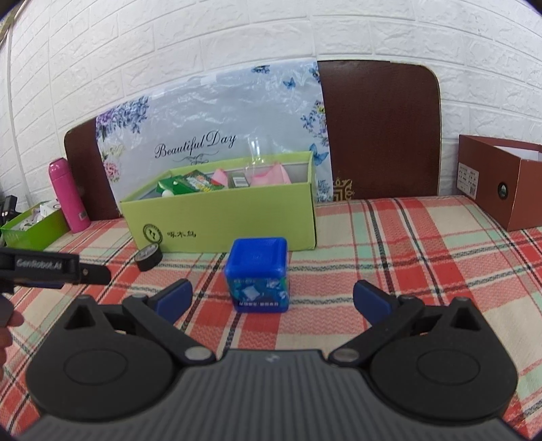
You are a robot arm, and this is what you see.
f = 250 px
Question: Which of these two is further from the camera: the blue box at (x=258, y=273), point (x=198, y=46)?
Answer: point (x=198, y=46)

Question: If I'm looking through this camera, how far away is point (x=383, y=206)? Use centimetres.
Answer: 37.8

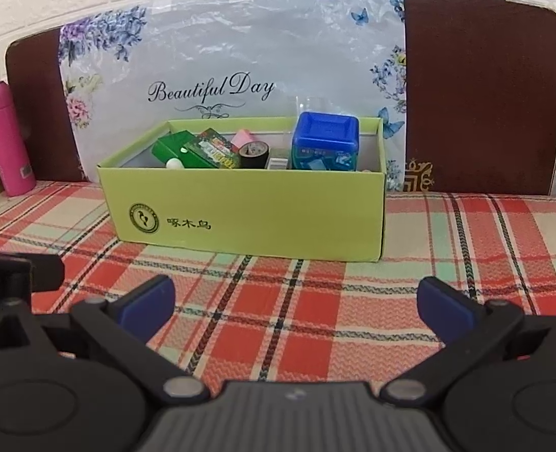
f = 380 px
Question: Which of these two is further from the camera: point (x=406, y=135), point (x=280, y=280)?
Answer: point (x=406, y=135)

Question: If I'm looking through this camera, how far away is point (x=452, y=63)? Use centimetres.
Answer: 36.8

